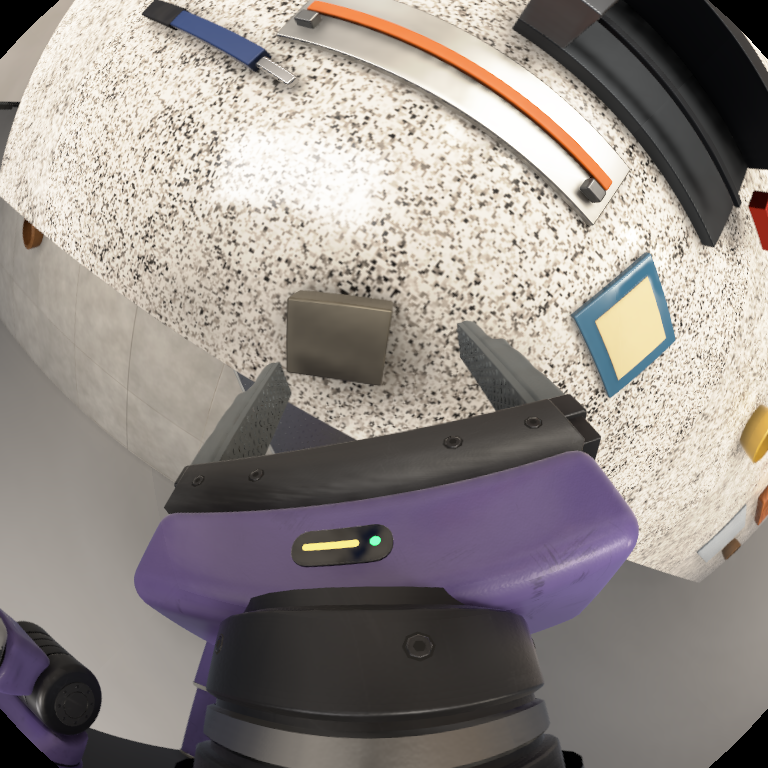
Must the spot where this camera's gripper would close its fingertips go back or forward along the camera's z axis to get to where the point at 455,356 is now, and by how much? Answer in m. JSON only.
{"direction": "forward", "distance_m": 0.045}

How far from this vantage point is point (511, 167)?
0.159 metres

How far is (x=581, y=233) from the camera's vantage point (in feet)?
0.574

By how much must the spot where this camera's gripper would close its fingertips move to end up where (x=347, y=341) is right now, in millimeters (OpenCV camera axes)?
(-16, -13, 13)

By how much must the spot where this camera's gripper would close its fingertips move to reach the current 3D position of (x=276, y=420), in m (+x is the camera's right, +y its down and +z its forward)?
(-0.051, 0.035, -0.026)

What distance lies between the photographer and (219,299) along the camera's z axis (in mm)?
214

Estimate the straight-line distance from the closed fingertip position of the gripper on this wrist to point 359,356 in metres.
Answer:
0.020

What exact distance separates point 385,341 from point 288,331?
0.066 m

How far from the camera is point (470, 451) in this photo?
0.065 m

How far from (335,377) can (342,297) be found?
0.184ft

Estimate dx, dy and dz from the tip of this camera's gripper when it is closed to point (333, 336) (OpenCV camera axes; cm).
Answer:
(-2.5, -1.6, 1.2)

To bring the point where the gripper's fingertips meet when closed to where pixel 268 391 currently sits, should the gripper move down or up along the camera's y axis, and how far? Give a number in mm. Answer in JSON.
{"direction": "down", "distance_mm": 19}

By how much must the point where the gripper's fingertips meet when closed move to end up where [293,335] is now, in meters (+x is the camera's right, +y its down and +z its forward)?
(-0.053, -0.018, 0.013)

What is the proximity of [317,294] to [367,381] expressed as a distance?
0.070 metres

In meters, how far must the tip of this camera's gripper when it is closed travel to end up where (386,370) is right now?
0.054

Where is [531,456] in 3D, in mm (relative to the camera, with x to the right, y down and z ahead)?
(32, 16, 58)

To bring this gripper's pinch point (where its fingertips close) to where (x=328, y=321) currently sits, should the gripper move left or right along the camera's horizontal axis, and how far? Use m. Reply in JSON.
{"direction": "left", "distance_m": 0.028}

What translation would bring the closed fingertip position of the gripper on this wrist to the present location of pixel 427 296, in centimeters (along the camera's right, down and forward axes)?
(4.0, -4.7, 2.4)

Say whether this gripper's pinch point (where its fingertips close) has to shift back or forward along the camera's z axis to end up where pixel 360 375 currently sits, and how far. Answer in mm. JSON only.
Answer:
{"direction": "forward", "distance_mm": 25}

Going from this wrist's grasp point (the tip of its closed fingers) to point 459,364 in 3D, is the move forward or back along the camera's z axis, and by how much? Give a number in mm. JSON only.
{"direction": "forward", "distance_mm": 48}
